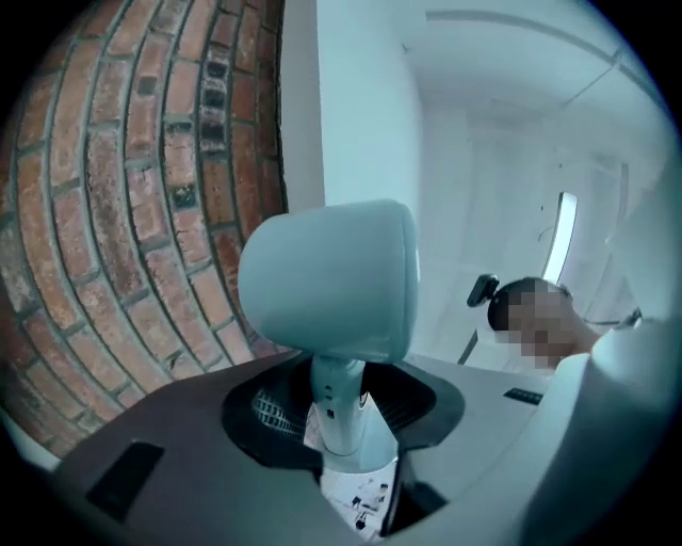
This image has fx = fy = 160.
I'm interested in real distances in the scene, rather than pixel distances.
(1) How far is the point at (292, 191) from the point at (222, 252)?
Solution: 16.6cm.
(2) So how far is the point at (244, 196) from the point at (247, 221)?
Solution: 4.6cm.
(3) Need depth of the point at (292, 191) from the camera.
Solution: 26.9cm.
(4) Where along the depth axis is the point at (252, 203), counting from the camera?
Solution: 27.3cm.
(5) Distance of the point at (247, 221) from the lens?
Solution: 27.5cm.
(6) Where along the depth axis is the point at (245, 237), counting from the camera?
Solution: 27.9cm.
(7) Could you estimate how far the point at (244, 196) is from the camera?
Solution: 25.7cm.
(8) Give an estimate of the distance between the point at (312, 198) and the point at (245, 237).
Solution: 14.8cm.
